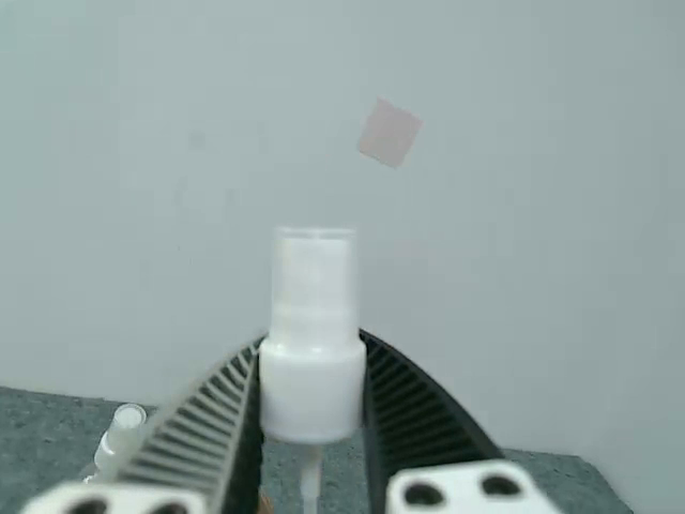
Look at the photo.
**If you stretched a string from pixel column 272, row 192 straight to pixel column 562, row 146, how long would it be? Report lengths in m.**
0.371 m.

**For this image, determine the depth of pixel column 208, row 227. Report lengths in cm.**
54.9 cm.

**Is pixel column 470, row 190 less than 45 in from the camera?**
Yes.

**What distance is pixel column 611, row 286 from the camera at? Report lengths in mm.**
715 mm.

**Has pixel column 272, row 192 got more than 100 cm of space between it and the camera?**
No.

